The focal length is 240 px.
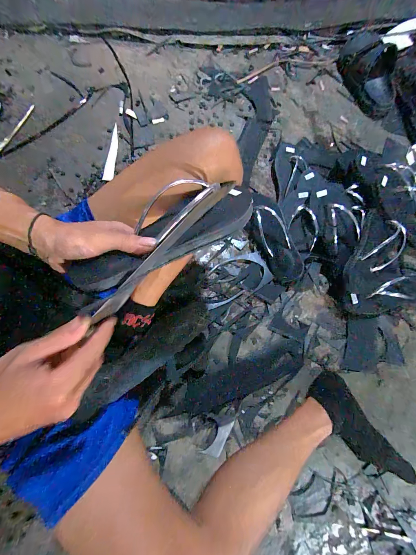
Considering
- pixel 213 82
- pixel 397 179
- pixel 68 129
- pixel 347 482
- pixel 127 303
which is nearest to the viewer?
pixel 127 303

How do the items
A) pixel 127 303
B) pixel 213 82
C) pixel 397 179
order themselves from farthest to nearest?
pixel 213 82 → pixel 397 179 → pixel 127 303

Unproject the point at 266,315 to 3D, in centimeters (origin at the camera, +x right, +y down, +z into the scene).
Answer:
(13.9, 9.0, 57.0)

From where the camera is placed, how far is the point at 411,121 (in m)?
0.678

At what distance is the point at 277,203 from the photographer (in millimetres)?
615

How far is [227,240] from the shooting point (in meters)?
0.610

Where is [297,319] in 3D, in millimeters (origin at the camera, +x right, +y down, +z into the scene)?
(215, 101, 575)

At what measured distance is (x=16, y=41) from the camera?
0.656 metres

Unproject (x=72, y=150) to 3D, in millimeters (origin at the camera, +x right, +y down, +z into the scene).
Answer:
(-351, -329, 623)

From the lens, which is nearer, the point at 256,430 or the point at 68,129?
the point at 256,430

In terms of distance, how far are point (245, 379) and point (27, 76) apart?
3.268ft

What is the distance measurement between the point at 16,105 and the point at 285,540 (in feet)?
3.892

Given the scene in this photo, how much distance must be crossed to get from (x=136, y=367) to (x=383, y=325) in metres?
0.550

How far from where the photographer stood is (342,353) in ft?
1.803

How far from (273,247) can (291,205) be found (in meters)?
0.114

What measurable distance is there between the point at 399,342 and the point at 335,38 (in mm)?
950

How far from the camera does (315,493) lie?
0.487 meters

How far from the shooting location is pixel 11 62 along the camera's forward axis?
2.168 feet

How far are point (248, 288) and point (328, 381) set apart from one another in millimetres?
268

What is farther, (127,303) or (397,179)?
(397,179)

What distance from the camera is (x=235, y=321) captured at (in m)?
0.559

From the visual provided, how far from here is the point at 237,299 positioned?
57.2cm

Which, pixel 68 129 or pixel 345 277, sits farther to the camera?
pixel 68 129
